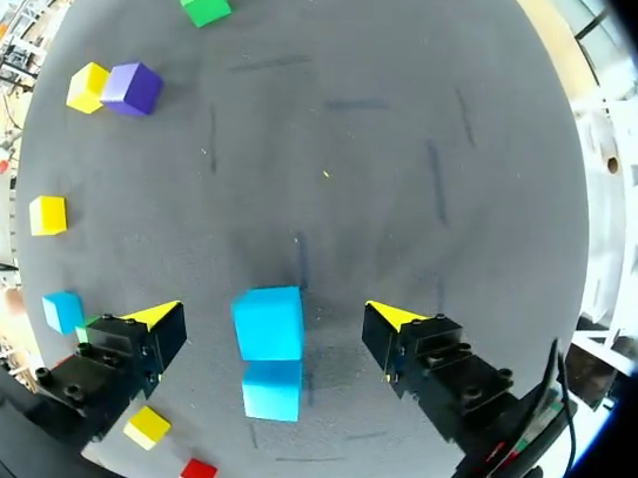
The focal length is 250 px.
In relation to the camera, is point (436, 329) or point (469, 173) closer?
point (436, 329)

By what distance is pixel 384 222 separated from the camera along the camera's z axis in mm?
134

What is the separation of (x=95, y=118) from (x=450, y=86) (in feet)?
0.91

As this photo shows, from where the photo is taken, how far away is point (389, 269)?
0.445ft

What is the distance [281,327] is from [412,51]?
0.18 meters

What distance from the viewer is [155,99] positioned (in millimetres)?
126

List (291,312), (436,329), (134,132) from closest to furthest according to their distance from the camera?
(436,329)
(291,312)
(134,132)

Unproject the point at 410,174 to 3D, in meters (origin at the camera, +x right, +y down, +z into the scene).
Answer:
(0.053, -0.035, 0.131)

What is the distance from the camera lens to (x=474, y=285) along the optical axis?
0.14m

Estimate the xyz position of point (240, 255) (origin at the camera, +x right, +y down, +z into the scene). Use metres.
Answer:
(-0.044, 0.010, 0.135)

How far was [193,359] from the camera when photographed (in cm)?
14.1

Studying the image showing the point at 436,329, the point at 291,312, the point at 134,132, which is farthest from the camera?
the point at 134,132

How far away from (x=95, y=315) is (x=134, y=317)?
14.5 cm

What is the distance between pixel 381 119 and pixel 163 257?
0.517 ft

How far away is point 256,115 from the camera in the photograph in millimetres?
128

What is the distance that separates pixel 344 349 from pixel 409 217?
8.5 centimetres

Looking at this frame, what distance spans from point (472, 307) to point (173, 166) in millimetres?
213

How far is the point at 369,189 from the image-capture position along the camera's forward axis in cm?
13.2

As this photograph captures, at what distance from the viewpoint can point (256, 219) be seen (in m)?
0.13

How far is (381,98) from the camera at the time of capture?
127mm

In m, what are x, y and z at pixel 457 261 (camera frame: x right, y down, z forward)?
(0.085, 0.015, 0.135)

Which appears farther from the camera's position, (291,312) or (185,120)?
(185,120)

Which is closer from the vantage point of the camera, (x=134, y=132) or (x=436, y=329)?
(x=436, y=329)
